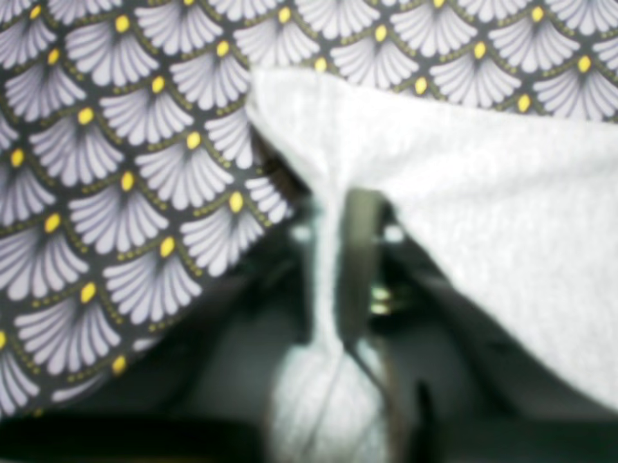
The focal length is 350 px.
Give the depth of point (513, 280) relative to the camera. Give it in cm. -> 10.7 cm.
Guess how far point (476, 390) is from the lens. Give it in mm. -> 54 mm.
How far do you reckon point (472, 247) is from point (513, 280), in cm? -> 1.7 cm.
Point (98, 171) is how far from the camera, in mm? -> 125 mm.
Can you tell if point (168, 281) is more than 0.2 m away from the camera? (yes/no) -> No.
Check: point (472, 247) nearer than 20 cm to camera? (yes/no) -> Yes.
